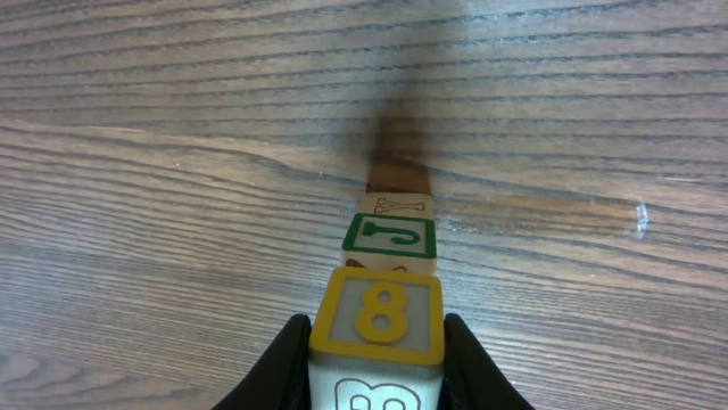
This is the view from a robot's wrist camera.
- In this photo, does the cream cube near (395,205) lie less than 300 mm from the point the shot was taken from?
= Yep
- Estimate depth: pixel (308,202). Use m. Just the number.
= 0.175
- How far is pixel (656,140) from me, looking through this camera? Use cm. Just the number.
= 14.3
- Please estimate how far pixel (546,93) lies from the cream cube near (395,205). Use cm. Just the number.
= 7.3
